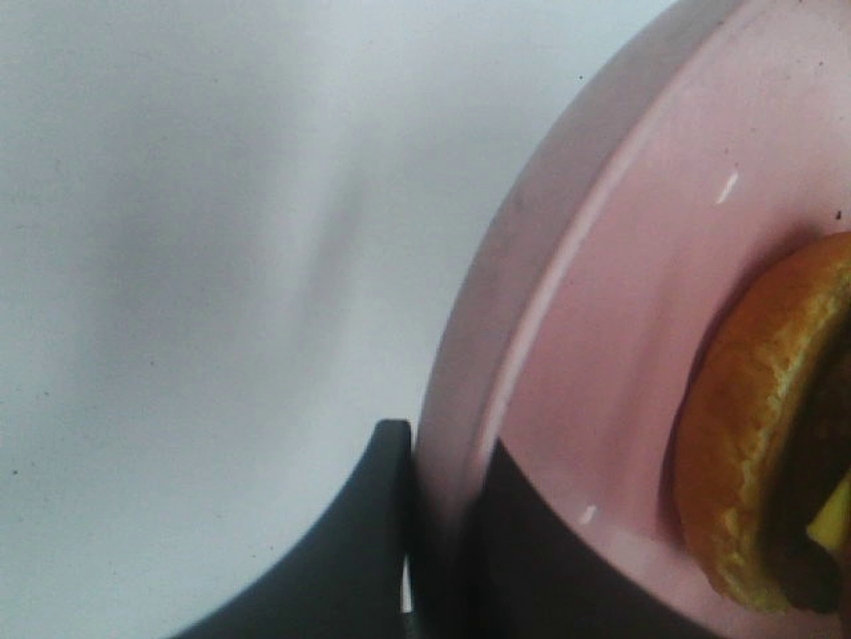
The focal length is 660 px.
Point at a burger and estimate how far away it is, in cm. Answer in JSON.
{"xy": [765, 454], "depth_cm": 13.4}
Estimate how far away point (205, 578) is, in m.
0.216
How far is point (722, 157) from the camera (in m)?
0.127
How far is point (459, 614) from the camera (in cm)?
8.9
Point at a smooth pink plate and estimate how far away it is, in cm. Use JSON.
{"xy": [585, 334], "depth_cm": 12.9}
